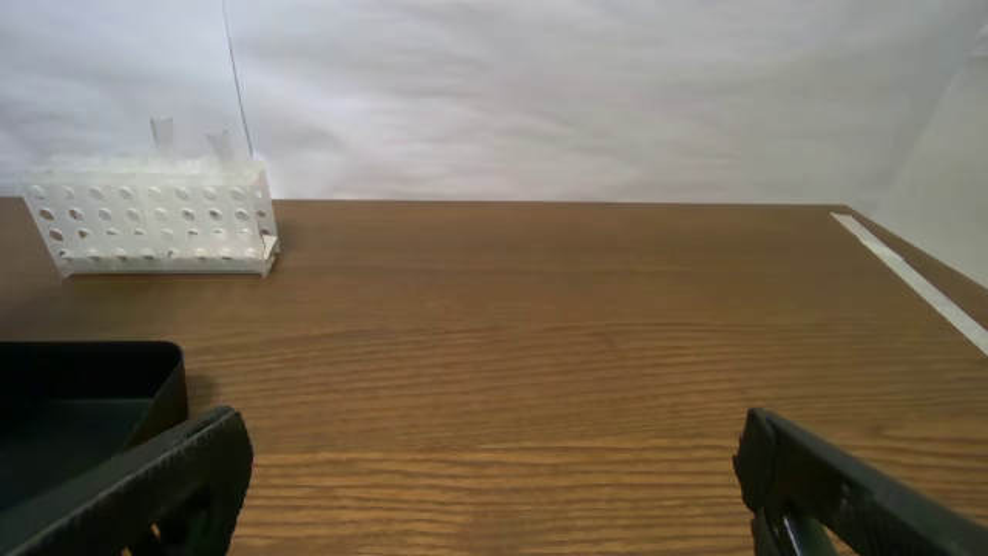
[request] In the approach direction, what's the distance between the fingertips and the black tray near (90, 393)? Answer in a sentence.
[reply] Along the tool axis, the black tray near (90, 393) sits beyond the tool tip by 143 millimeters.
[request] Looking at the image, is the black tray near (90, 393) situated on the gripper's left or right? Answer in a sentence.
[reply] The lateral correction needed for the black tray near (90, 393) is to the left.
